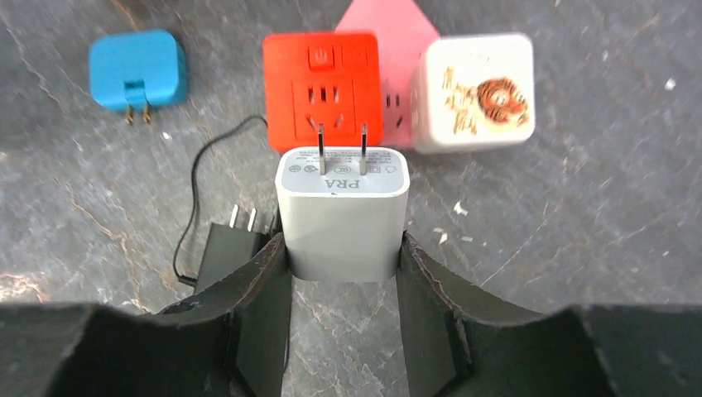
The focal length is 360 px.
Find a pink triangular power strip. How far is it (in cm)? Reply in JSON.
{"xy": [401, 25], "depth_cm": 24.0}
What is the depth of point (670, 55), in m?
0.289
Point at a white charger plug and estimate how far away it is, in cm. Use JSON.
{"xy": [342, 185], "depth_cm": 11.0}
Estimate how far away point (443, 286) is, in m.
0.089
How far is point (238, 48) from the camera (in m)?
0.284
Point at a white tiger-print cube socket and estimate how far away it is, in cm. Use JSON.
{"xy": [471, 82], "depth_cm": 18.3}
